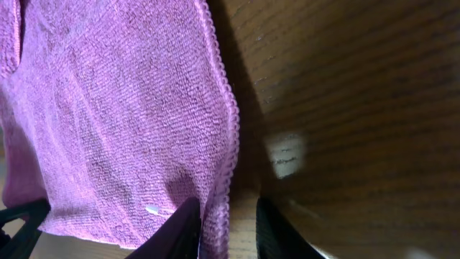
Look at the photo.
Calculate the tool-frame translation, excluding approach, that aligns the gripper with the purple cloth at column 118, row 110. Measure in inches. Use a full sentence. To center the purple cloth at column 118, row 110 on the tool axis, the gripper moves 2.5 in to the left and 1.0 in up.
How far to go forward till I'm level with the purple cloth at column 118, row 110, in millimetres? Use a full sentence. To be level with the purple cloth at column 118, row 110, the gripper must still advance 54 mm.
